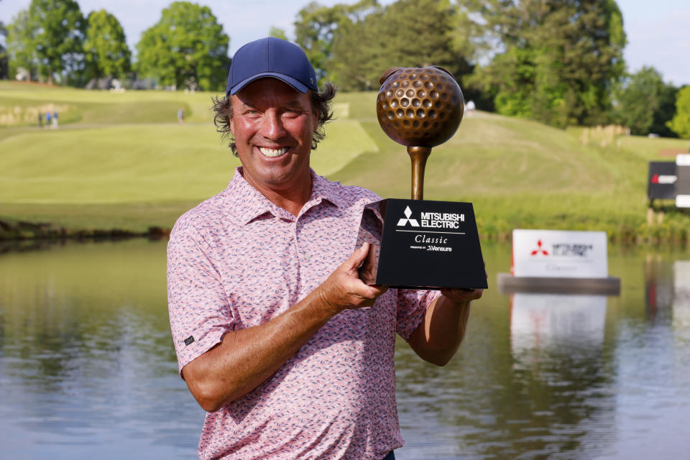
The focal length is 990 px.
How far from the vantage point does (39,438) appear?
29.3 feet

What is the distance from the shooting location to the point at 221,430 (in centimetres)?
281

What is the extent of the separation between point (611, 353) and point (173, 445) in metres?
7.02

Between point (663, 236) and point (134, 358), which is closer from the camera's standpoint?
point (134, 358)

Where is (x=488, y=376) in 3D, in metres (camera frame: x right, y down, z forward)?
(1.73, 1.78, 11.94)

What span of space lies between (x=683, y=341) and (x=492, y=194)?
2937 cm

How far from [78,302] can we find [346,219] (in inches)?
620

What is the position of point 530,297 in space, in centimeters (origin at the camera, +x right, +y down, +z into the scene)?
(352, 129, 1878)

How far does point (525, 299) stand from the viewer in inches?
733

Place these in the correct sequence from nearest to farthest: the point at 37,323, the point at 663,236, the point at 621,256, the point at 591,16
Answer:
the point at 37,323
the point at 621,256
the point at 663,236
the point at 591,16

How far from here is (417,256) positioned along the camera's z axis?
259 centimetres

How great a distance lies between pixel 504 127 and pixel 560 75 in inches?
624

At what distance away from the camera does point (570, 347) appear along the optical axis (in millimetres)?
13922

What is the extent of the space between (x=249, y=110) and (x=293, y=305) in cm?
60

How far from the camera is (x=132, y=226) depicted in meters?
34.2

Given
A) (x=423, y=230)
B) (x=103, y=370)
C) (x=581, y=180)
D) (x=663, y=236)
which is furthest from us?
(x=581, y=180)

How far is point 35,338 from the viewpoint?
1432 cm

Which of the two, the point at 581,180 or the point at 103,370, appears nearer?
the point at 103,370

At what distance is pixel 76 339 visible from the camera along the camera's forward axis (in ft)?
46.6

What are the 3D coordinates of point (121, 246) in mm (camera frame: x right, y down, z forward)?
(-6666, 483, 29484)

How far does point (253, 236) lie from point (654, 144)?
6138cm

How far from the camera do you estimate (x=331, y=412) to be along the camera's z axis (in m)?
2.71
